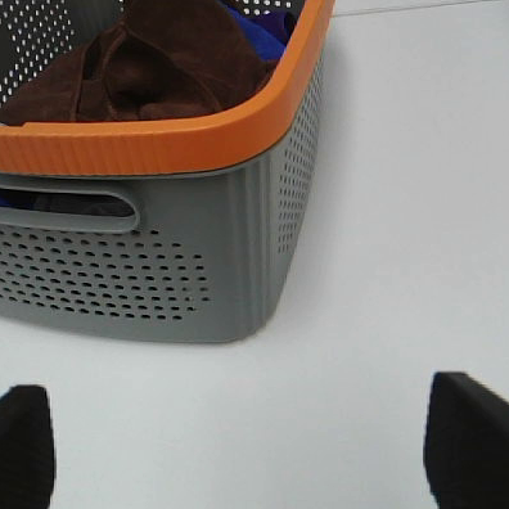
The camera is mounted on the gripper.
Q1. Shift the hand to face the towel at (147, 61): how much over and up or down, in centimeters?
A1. 5.7 cm left; 4.2 cm up

